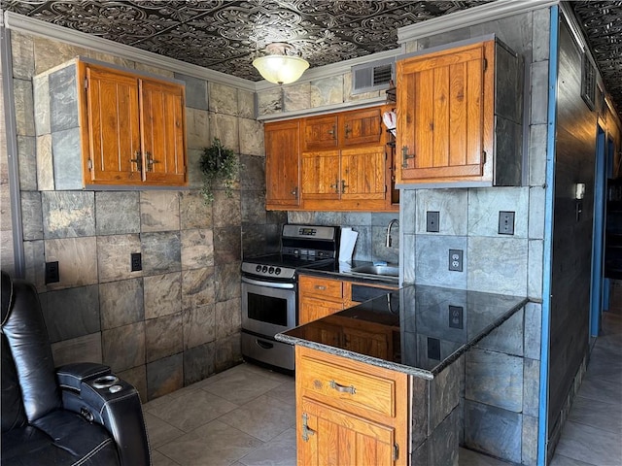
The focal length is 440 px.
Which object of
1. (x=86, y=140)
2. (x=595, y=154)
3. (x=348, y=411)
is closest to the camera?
(x=348, y=411)

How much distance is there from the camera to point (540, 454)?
7.99 feet

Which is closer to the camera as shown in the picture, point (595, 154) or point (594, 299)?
point (595, 154)

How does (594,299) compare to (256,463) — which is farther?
(594,299)

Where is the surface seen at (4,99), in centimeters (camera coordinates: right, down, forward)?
(-178, -77, 252)

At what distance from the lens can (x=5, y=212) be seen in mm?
2521

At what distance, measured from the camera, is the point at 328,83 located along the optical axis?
3615 millimetres

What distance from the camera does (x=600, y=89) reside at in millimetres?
3879

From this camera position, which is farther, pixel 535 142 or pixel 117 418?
pixel 535 142

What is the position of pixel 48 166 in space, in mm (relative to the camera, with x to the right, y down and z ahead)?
(-1583, -401, 2623)

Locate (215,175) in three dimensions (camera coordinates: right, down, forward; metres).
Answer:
(-0.80, -0.48, 3.63)

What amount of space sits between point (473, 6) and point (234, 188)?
238cm

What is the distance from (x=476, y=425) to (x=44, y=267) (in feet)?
9.26

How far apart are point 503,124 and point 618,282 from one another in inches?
284

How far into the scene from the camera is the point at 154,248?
331 centimetres

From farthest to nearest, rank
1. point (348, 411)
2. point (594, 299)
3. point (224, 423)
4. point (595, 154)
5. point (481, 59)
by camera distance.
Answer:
point (594, 299) > point (595, 154) > point (224, 423) > point (481, 59) > point (348, 411)

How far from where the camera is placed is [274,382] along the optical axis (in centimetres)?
367

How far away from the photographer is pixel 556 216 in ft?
7.87

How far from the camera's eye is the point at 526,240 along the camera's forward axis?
2.39m

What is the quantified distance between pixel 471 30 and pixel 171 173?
204cm

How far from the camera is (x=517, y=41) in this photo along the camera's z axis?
2.36 m

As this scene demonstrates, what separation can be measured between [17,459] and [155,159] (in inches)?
68.2

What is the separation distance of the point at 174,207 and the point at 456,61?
231 cm
